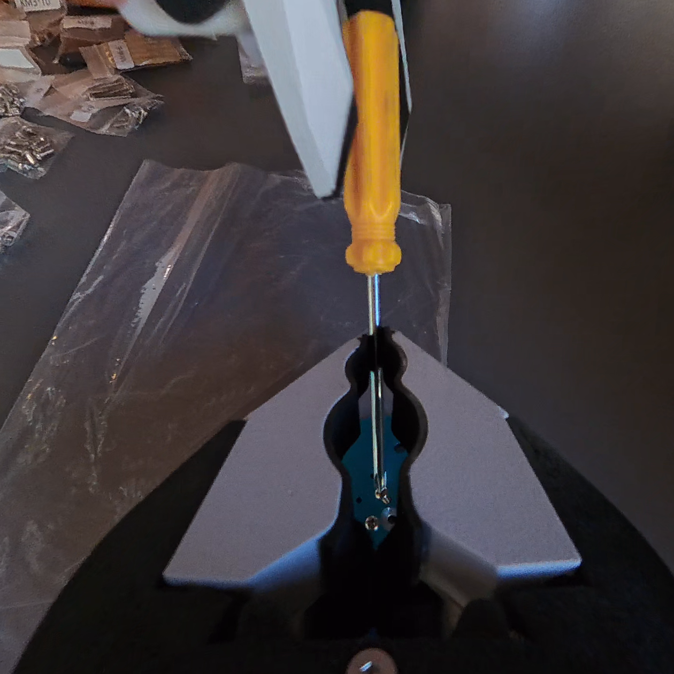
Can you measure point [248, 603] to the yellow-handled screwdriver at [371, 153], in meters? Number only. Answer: 0.113
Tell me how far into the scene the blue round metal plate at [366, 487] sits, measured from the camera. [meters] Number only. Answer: 0.155
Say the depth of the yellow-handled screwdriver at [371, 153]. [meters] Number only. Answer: 0.126
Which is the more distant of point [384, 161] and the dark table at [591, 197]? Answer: dark table at [591, 197]
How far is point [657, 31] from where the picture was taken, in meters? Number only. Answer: 0.296
